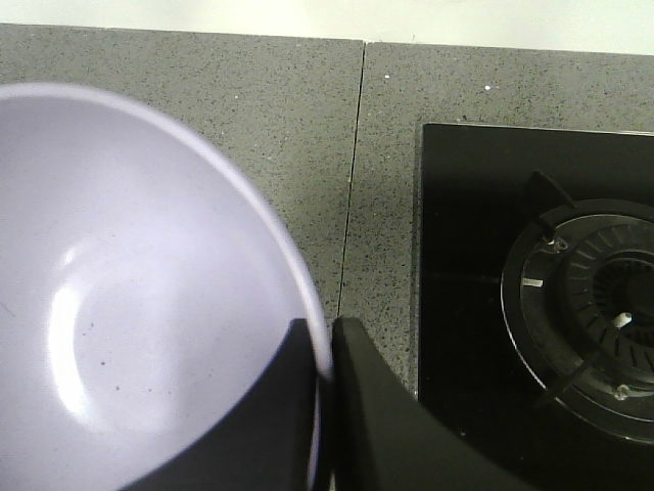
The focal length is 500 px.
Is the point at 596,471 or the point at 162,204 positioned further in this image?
the point at 596,471

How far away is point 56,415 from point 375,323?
0.254m

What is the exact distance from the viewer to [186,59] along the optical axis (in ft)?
1.714

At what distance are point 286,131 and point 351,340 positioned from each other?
0.389 meters

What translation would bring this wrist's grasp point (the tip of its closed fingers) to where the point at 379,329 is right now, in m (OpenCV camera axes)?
(0.037, 0.044, 0.255)

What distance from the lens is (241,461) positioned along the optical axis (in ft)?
0.207

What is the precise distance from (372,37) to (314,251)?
0.258 m

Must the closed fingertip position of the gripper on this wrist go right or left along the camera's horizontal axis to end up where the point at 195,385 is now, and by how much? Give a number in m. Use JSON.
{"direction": "left", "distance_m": 0.039}

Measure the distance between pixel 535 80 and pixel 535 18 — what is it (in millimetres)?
62

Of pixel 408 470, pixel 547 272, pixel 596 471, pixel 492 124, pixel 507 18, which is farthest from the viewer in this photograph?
pixel 507 18

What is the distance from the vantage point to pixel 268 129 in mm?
474

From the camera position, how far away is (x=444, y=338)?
36.6 centimetres

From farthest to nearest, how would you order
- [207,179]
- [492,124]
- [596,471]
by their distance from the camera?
1. [492,124]
2. [596,471]
3. [207,179]

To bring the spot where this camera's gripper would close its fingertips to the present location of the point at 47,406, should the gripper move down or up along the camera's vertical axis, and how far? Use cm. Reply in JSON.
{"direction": "down", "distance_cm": 2.3}

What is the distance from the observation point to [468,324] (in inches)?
14.59

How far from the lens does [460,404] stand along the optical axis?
0.344m

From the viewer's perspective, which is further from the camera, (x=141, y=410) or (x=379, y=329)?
(x=379, y=329)

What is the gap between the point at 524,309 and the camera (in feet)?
1.202

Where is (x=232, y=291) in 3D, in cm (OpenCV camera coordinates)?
(-2.8, 1.7, 14.5)

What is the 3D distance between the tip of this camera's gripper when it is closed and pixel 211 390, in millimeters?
46

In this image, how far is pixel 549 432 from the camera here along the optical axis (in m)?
0.332

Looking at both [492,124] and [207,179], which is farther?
[492,124]

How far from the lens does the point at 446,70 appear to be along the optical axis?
0.504 meters

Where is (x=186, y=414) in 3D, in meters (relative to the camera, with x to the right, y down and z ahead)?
(-0.042, 0.054, 0.148)

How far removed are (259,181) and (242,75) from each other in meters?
0.132

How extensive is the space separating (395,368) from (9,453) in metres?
0.259

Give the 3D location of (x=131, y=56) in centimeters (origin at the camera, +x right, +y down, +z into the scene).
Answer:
(-20.6, -18.0, 52.7)
